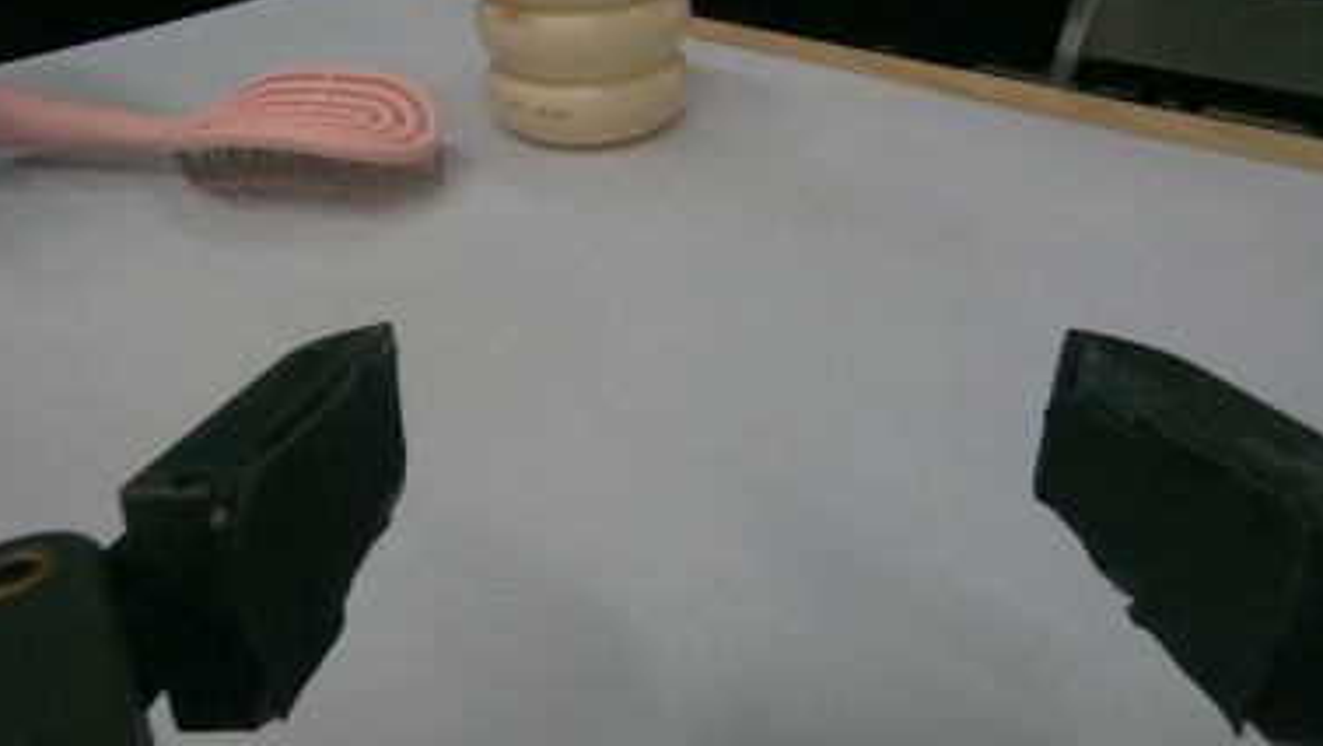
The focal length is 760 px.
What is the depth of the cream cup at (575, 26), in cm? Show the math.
True size: about 9.6 cm
Edge pixels: (477, 26), (687, 26)
Apparent size = 687 - 477 = 210 px
Distance = focal length * true size / apparent size = 760 * 9.6 / 210 = 34.7 cm
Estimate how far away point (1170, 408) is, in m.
0.070
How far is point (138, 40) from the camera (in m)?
0.522
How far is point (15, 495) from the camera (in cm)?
20.6
